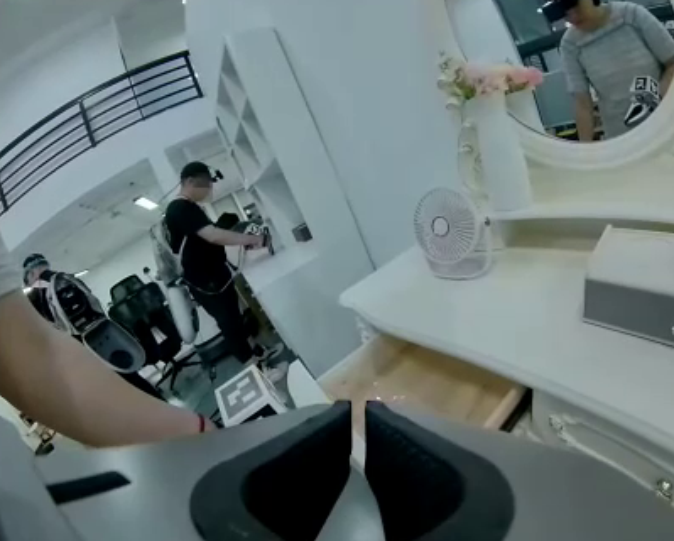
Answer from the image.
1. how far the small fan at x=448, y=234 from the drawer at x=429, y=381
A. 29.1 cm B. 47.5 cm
A
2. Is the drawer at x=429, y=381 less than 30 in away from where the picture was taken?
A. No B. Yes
B
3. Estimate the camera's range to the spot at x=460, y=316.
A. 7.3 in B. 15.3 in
B
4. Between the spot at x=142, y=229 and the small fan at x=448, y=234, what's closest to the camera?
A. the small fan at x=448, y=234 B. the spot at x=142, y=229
A
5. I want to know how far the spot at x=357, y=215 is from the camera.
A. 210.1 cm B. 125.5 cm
B
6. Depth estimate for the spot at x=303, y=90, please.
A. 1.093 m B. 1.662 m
A
